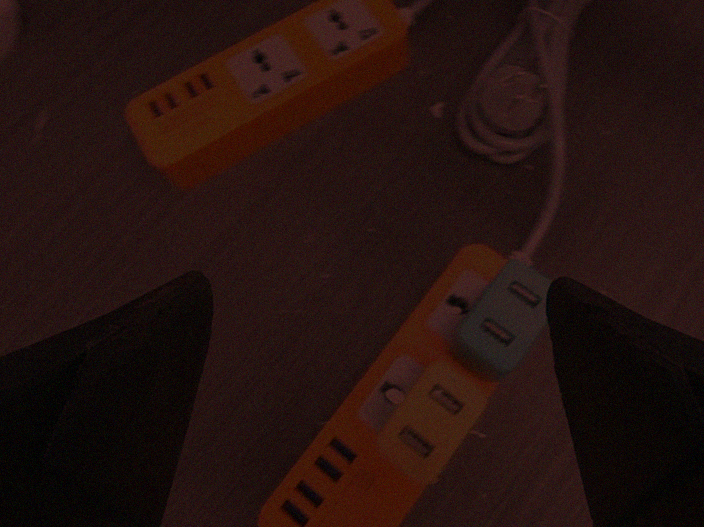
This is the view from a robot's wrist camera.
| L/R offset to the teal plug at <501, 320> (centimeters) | right 4 |
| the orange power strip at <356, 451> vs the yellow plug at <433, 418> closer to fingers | yellow plug |
